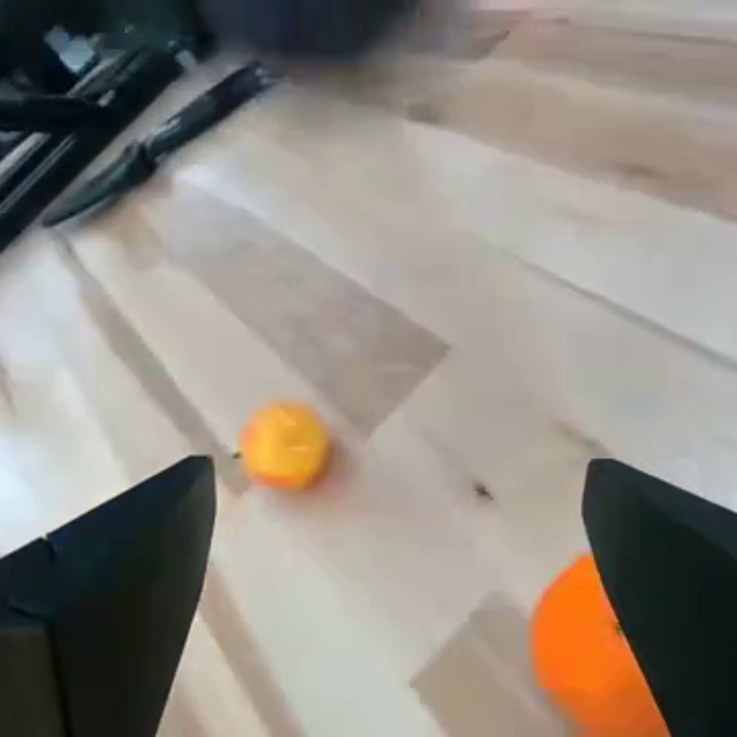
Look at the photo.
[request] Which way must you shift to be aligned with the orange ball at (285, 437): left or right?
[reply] Left.
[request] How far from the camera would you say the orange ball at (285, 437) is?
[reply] 233 mm.
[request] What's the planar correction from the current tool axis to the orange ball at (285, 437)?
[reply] 30 mm left and 47 mm down.
